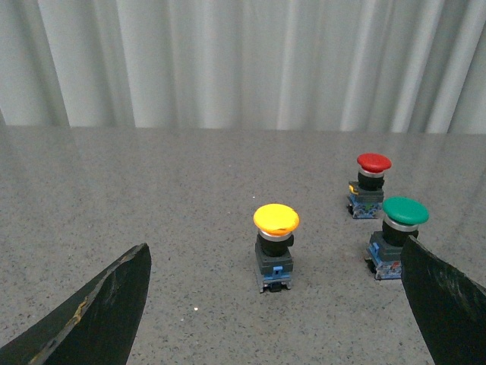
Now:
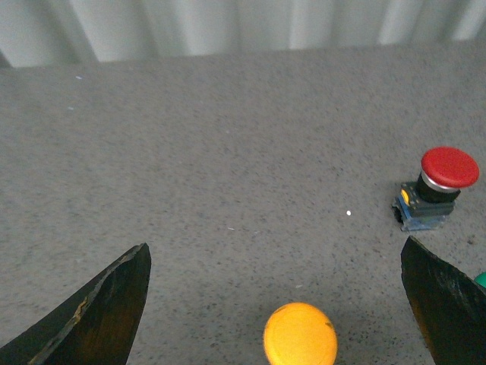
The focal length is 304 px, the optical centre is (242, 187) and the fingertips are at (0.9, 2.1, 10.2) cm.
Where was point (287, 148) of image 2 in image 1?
[272, 176]
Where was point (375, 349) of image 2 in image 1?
[332, 275]
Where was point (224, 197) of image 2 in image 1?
[225, 197]
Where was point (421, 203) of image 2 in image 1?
[362, 191]
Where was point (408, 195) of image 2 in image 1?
[352, 186]
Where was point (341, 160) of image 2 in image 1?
[311, 183]
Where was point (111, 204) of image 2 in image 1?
[139, 196]
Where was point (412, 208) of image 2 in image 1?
[356, 194]
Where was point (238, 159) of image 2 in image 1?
[236, 179]
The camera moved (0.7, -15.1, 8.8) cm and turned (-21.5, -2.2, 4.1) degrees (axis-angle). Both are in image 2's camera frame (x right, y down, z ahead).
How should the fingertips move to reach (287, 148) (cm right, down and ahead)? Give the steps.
Same point in image 1: (272, 176)
Lens distortion: small
With the camera's turn undone = (272, 176) rotated by (21.5, 2.2, -4.1) degrees = (282, 51)
Shift in y = 51 - 148 = -97 px
Pixels from centre = 51 - 187 = -136 px
Depth = (focal length × move down - pixels from centre × move ahead) / shift = (304 × (-15.1) - (-136) × 8.8) / (-97) = (-4590.4 - (-1196.8)) / (-97) = -3393.6 / (-97) = 35.0 cm
Right of the camera = (x - centre x) × depth / focal length = (287 - 242) × 35.0 / 304 = 5.2 cm
Down from the camera = (y - centre y) × depth / focal length = (148 - 187) × 35.0 / 304 = -4.5 cm
From the fingertips = (right, down, depth) - fingertips = (5.2, -4.5, 35.0) - (0.9, 2.1, 10.2) = (4.3, -6.6, 24.8) cm
Between the fingers? no
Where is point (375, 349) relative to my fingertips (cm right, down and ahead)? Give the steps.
Same point in image 1: (332, 275)
Lens distortion: small
With the camera's turn undone = (332, 275) rotated by (21.5, 2.2, -4.1) degrees = (344, 152)
Shift in y = 152 - 349 = -197 px
Pixels from centre = 152 - 187 = -35 px
Depth = (focal length × move down - pixels from centre × move ahead) / shift = (304 × (-15.1) - (-35) × 8.8) / (-197) = (-4590.4 - (-308)) / (-197) = -4282.4 / (-197) = 21.7 cm
Right of the camera ≈ 9.6 cm
Down from the camera ≈ 11.7 cm
From the fingertips = (right, down, depth) - fingertips = (9.6, 11.7, 21.7) - (0.9, 2.1, 10.2) = (8.7, 9.6, 11.5) cm
Between the fingers? no
